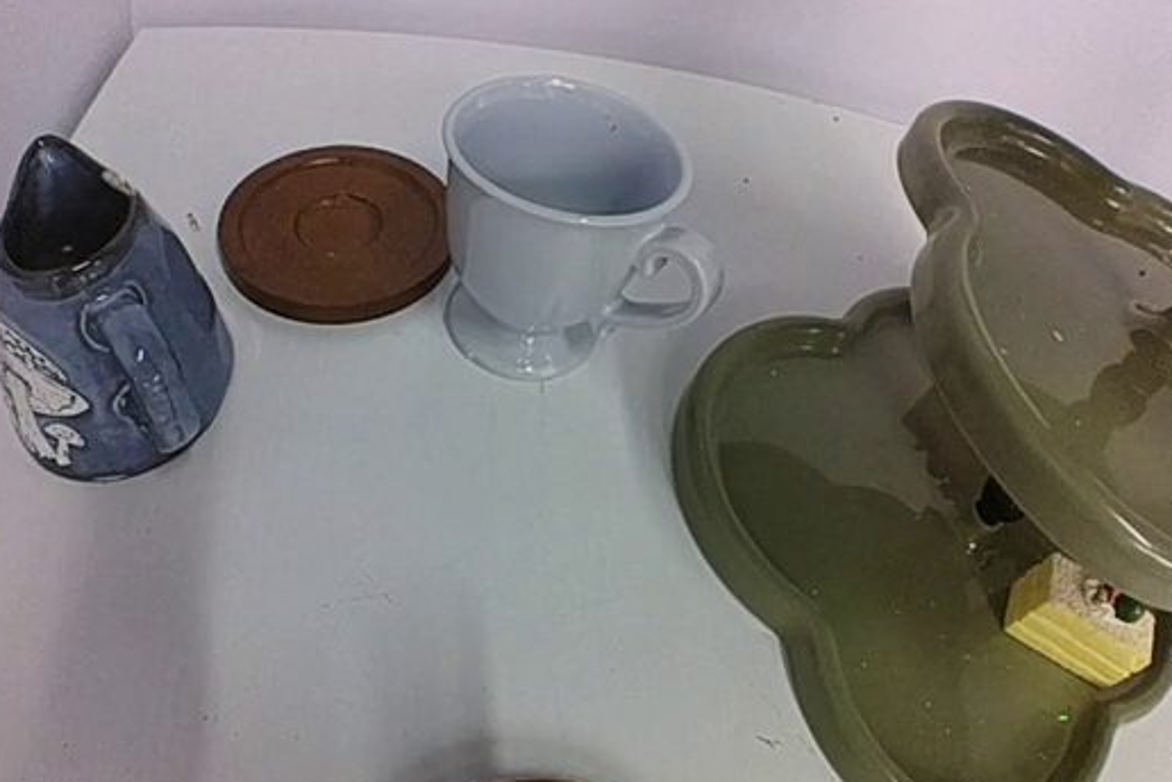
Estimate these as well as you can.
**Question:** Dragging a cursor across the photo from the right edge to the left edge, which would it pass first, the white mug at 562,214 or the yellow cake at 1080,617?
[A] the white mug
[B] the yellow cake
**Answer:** [B] the yellow cake

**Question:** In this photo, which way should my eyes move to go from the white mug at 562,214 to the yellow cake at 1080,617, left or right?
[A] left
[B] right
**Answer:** [B] right

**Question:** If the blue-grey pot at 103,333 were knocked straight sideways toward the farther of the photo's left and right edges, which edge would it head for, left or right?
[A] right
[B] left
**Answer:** [A] right

